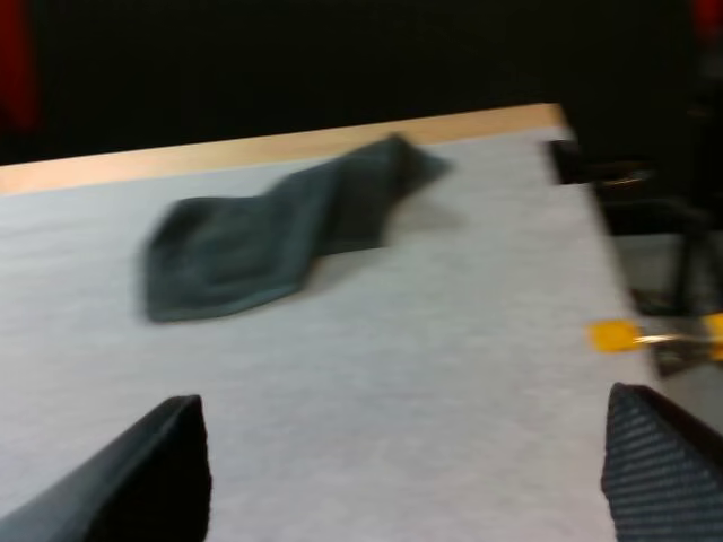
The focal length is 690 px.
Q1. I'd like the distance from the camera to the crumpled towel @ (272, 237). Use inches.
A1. 26.1 in.

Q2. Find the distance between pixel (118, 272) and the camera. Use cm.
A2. 71.7 cm.

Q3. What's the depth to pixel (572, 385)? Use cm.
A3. 53.8 cm.

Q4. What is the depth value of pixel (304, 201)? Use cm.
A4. 66.2 cm.

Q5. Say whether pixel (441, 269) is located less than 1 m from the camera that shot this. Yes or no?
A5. Yes.

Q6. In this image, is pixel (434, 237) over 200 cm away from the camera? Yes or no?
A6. No.

